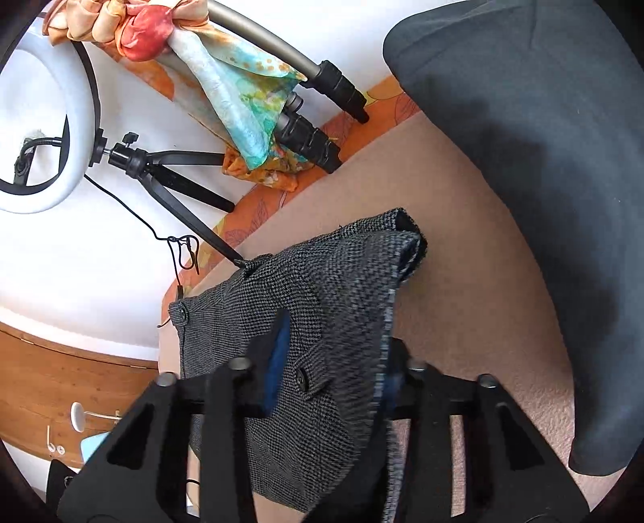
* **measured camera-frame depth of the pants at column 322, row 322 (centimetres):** 14
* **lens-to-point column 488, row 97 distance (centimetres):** 7
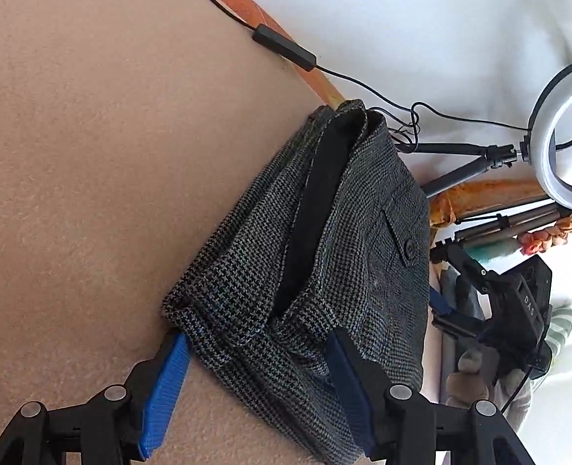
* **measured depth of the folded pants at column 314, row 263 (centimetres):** 14
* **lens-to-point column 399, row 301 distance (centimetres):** 22
